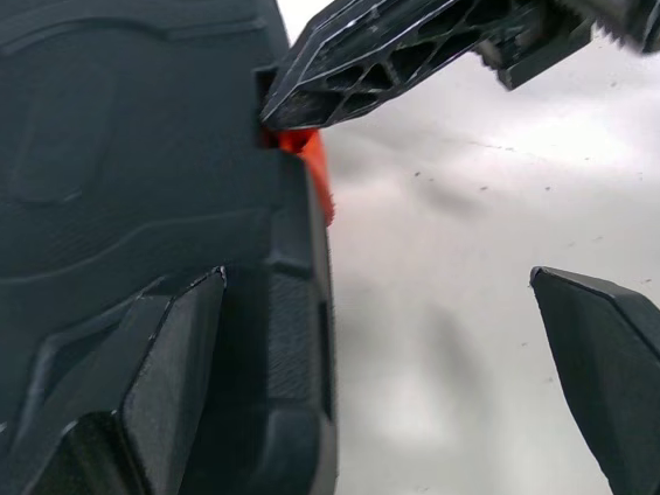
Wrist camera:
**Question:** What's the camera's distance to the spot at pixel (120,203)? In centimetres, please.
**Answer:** 11.6 cm

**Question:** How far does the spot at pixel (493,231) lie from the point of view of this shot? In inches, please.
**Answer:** 7.0 in

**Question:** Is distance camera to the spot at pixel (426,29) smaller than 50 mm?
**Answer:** no

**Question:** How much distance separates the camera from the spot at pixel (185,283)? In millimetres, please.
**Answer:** 90 mm

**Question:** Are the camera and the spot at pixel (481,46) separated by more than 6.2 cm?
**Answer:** yes

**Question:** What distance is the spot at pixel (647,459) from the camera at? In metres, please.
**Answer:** 0.065 m

